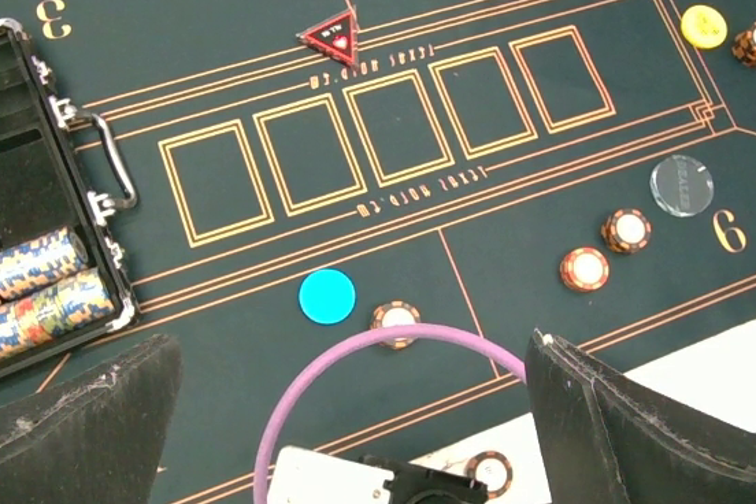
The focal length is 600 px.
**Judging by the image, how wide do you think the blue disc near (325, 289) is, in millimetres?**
approximately 50 millimetres

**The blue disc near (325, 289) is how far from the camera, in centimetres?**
approximately 53.7 centimetres

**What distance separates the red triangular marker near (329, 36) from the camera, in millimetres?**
approximately 593 millimetres

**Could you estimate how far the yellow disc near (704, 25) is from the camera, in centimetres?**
approximately 64.4 centimetres

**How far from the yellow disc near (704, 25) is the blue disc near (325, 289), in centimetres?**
approximately 50.7 centimetres

